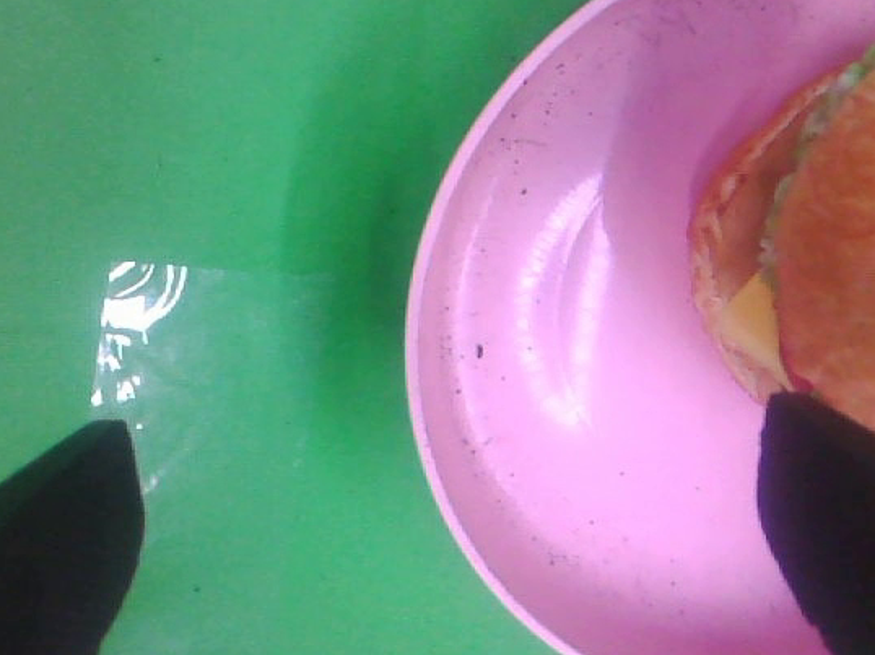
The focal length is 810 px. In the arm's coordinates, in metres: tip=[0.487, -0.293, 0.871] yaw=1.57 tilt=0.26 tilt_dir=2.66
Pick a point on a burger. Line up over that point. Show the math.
Burger: at (823, 225)
Going straight down, the gripper lands at: (394, 338)
Gap right in the image ~ 0.077 m
Gap up in the image ~ 0.038 m
Image right, in the arm's axes = (cos(yaw), sin(yaw)) = (cos(1.57), sin(1.57)) = (0.001, 1.000)
Image up, in the arm's axes = (-sin(yaw), cos(yaw)) = (-1.000, 0.001)
Move = gap right * image right + gap up * image up = 0.077 * (0.001, 1.000) + 0.038 * (-1.000, 0.001) = (-0.038, 0.077) m
Goal = tip + move = (0.487, -0.293) + (-0.038, 0.077) = (0.449, -0.216) m
Distance to move = sqrt((-0.038)**2 + 0.077**2) = 0.086 m
Lined up to begin with (within 0.02 m)? 0.086 >= 0.02, so no
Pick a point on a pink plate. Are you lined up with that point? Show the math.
Pink plate: at (586, 431)
Going straight down, the gripper lands at: (394, 338)
Gap right in the image ~ 0.053 m
Gap up in the image ~ -0.026 m
Image right, in the arm's axes = (cos(yaw), sin(yaw)) = (cos(1.57), sin(1.57)) = (0.001, 1.000)
Image up, in the arm's axes = (-sin(yaw), cos(yaw)) = (-1.000, 0.001)
Move = gap right * image right + gap up * image up = 0.053 * (0.001, 1.000) + (-0.026) * (-1.000, 0.001) = (0.026, 0.053) m
Goal = tip + move = (0.487, -0.293) + (0.026, 0.053) = (0.513, -0.240) m
Distance to move = sqrt(0.026**2 + 0.053**2) = 0.059 m
Lined up (within 0.02 m)? 0.059 >= 0.02, so no
